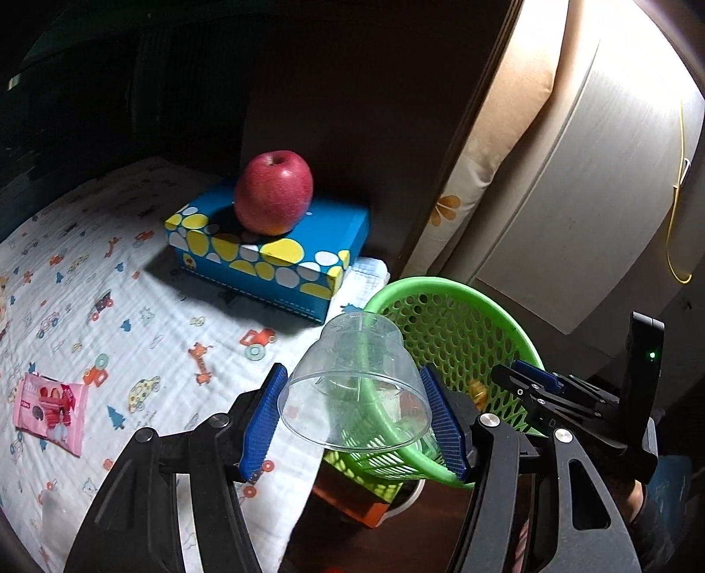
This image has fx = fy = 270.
In this picture, how far from the camera is the blue spotted box seen at <269, 251>?
A: 0.25 m
B: 0.12 m
A
Ranking the point at <176, 390> and the point at <540, 230> by distance from the camera, which comes out farther?
A: the point at <540, 230>
B: the point at <176, 390>
A
Estimate the camera's range to the point at <528, 120>.
A: 0.71 m
B: 1.25 m
C: 0.40 m
C
Quick check: how far is the blue spotted box seen at <269, 251> from the red apple seen at <273, 199>?
A: 0.31 m
B: 0.05 m
C: 0.17 m
D: 0.09 m
B
How far away does the red apple seen at <273, 199> sit from the point where this was shot?
A: 0.47 m
B: 0.23 m
B
